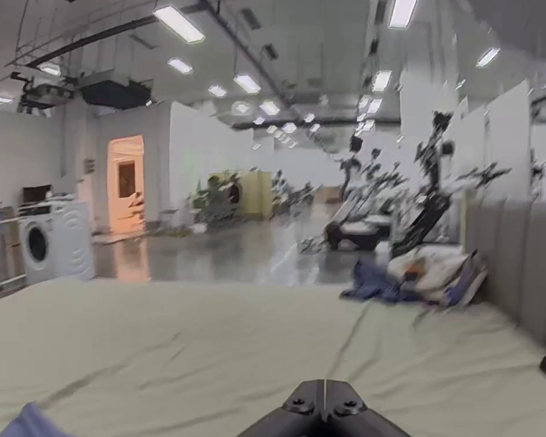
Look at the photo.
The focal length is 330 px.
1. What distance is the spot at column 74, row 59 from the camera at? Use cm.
663 cm
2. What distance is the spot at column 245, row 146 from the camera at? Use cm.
813 cm
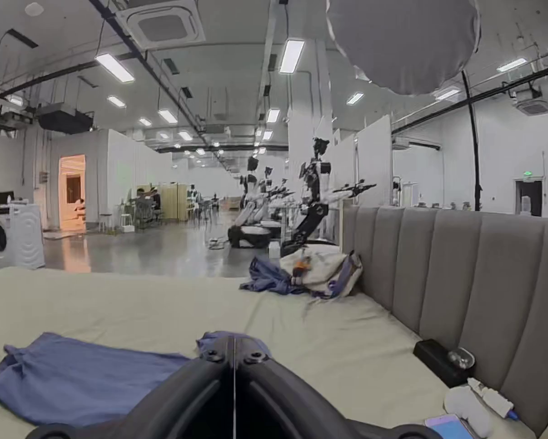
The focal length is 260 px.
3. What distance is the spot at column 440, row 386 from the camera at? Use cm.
40 cm
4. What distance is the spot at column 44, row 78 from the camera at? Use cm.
354 cm
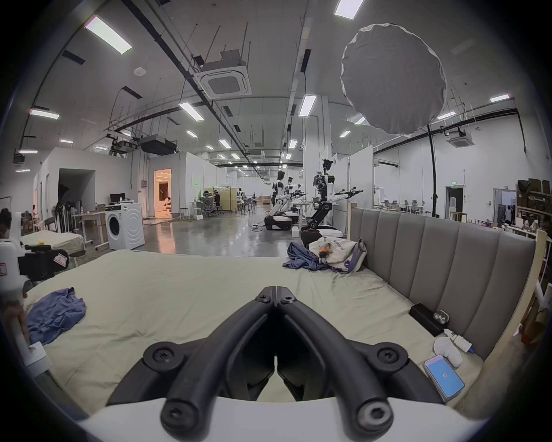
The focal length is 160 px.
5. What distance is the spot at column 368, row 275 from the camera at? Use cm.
76 cm
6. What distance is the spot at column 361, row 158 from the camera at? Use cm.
266 cm
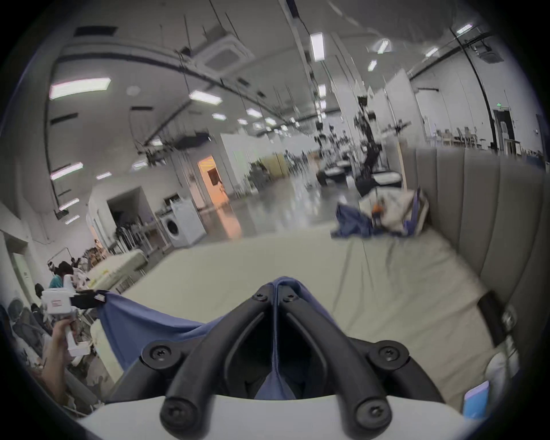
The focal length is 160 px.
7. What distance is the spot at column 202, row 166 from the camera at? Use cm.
722 cm
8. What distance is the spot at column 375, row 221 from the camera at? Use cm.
69 cm
